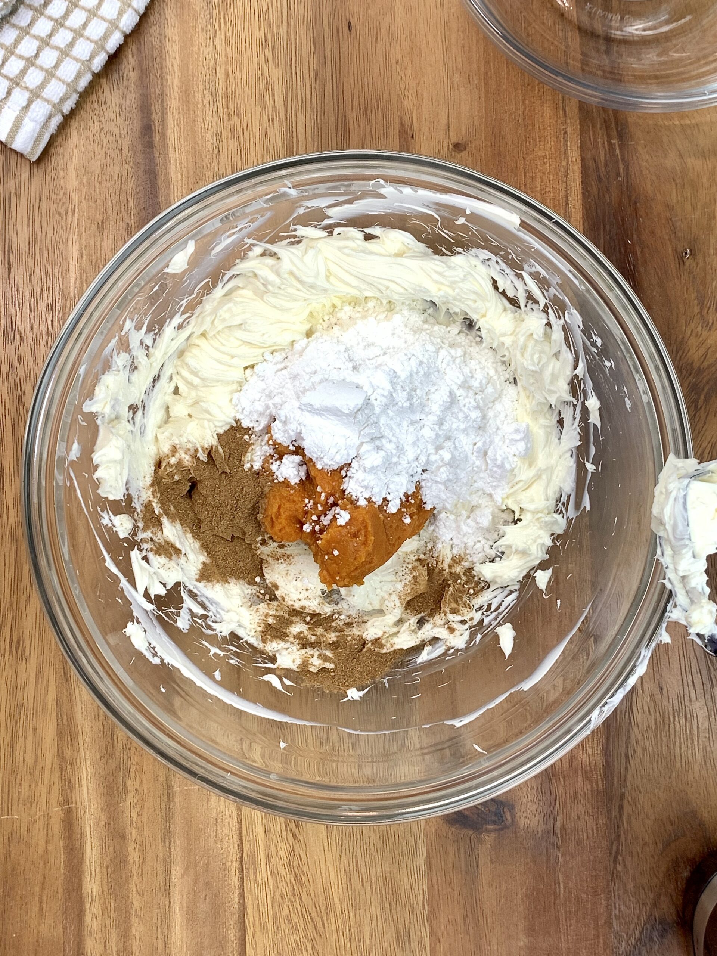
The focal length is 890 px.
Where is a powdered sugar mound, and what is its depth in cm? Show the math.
Position in the image: (398, 412)
Edges: (257, 366), (527, 452)
Size in the image = √((527 − 257)² + (452 − 366)²) = 283 px
Physical size ≈ 11.6 cm
Distance from the camera = focal length × physical size / size in the image = 890 × 11.6 / 283 = 36.5 cm
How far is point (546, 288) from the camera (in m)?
0.376
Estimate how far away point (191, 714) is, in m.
0.378
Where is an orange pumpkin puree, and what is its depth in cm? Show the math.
Position in the image: (334, 535)
Edges: (265, 501), (403, 543)
Size in the image = √((403 − 265)² + (543 − 501)²) = 144 px
Physical size ≈ 5.8 cm
Distance from the camera = focal length × physical size / size in the image = 890 × 5.8 / 144 = 35.8 cm
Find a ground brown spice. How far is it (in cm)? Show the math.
Position in the image: (236, 555)
Edges: (156, 471), (414, 649)
Size in the image = √((414 − 156)² + (649 − 471)²) = 313 px
Physical size ≈ 13.4 cm
Distance from the camera = focal length × physical size / size in the image = 890 × 13.4 / 313 = 38.1 cm
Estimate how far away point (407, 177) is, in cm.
36.3
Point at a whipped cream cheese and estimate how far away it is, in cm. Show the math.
Position in the image: (284, 316)
Edges: (96, 443), (594, 397)
Size in the image = √((594 − 96)² + (443 − 397)²) = 500 px
Physical size ≈ 21.2 cm
Distance from the camera = focal length × physical size / size in the image = 890 × 21.2 / 500 = 37.7 cm
